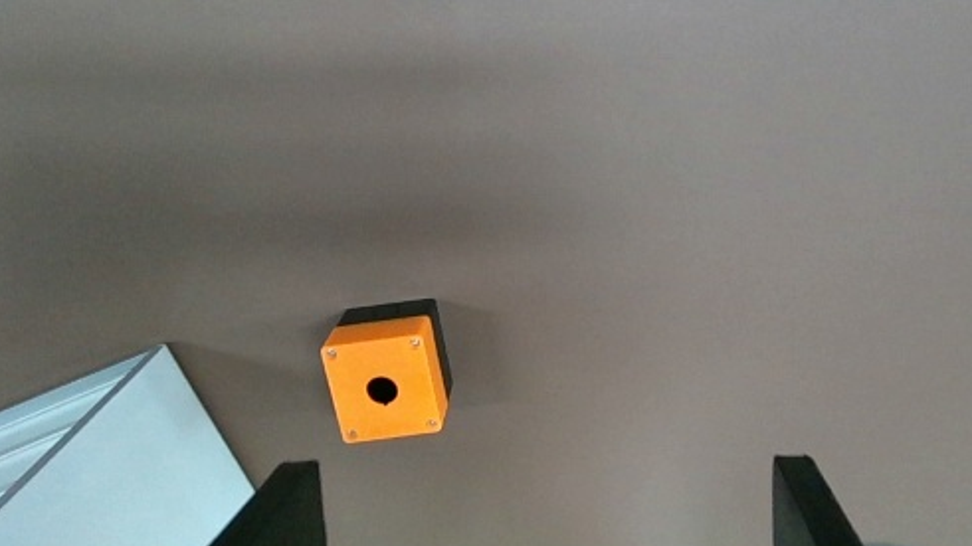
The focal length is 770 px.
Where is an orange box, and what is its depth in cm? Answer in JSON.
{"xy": [385, 357], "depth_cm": 53.3}
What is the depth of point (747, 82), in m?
0.550
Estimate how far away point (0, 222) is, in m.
0.554
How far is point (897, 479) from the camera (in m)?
0.650
